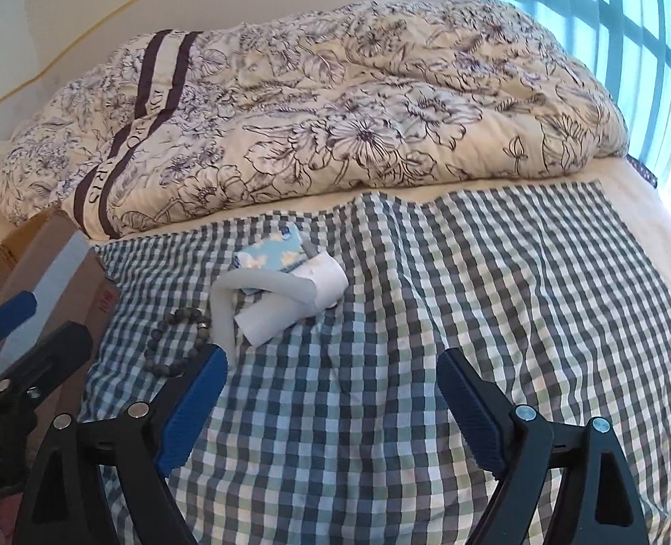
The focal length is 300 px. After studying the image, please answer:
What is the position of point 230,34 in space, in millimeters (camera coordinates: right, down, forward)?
(-294, -665, 609)

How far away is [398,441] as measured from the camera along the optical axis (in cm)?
17.4

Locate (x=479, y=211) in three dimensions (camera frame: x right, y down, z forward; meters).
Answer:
(0.157, -0.066, 0.297)

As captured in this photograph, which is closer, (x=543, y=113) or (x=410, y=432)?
(x=410, y=432)

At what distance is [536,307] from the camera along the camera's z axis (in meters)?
0.211

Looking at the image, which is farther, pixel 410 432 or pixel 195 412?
pixel 410 432

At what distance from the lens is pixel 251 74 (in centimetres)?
53.5

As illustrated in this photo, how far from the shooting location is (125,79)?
50.6 centimetres

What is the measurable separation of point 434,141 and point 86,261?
442 mm

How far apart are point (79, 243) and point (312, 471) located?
33.6cm

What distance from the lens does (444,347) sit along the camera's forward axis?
213mm

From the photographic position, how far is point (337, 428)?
196mm

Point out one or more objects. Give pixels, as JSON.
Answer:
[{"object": "bracelet", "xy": [177, 342]}]

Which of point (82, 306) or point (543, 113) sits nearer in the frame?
point (82, 306)

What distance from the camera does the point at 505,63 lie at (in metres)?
0.352

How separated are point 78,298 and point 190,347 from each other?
0.499ft

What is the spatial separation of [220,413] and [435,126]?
0.387 meters

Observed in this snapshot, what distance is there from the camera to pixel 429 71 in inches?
15.26
